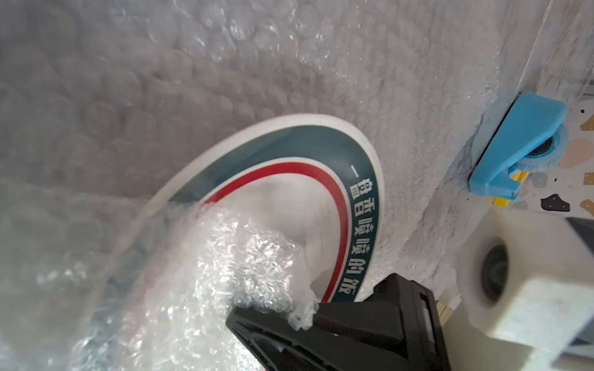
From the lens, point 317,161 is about 146 mm away.
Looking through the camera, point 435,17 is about 186 mm away.
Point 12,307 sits 77 mm from the camera.
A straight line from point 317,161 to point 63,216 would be 104 mm long.
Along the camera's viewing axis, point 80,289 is 89 mm out.
